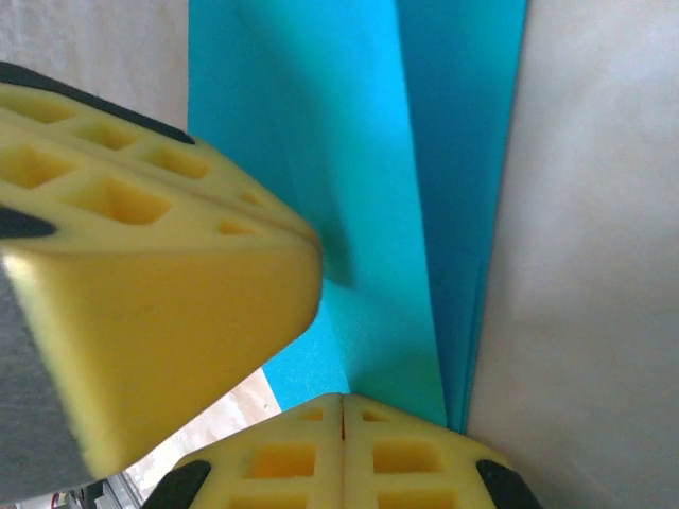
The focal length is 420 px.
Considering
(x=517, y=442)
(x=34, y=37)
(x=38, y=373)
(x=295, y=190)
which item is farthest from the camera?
(x=34, y=37)

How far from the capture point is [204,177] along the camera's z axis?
0.225 feet

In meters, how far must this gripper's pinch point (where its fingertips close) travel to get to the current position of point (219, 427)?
0.068

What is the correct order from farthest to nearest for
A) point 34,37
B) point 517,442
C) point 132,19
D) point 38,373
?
point 34,37, point 132,19, point 517,442, point 38,373

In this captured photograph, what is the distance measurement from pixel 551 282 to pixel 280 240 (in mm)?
40

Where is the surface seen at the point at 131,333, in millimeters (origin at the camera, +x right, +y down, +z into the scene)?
(-23, 8, 46)

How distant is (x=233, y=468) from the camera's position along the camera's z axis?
6.2cm

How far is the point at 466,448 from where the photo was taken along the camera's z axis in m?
0.067

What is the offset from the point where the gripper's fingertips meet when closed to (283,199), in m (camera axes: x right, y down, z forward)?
(-0.013, -0.049, 0.000)

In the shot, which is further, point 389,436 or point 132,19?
point 132,19

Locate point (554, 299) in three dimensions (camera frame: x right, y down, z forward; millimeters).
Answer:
(32, 6, 61)

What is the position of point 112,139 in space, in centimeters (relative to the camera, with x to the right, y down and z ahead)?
(-4.0, -2.1, 7.2)

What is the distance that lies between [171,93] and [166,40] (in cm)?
1.6

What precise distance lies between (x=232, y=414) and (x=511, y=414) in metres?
0.094

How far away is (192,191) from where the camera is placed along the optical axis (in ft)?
0.202

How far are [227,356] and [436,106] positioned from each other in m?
0.048

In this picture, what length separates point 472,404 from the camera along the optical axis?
73mm

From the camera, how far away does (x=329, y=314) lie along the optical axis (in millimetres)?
92

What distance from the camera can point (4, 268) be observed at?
38mm

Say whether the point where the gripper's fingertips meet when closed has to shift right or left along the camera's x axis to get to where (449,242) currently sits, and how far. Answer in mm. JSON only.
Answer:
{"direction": "right", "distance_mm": 17}

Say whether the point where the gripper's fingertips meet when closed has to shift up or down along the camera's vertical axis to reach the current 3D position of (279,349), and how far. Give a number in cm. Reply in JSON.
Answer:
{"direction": "up", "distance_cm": 2.1}

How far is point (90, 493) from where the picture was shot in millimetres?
271

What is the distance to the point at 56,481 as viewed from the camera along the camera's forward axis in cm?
5.3

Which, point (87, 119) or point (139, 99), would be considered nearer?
point (87, 119)

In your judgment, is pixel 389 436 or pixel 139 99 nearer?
pixel 389 436

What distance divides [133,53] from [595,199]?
15.5 cm

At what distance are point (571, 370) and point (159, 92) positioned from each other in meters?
0.140
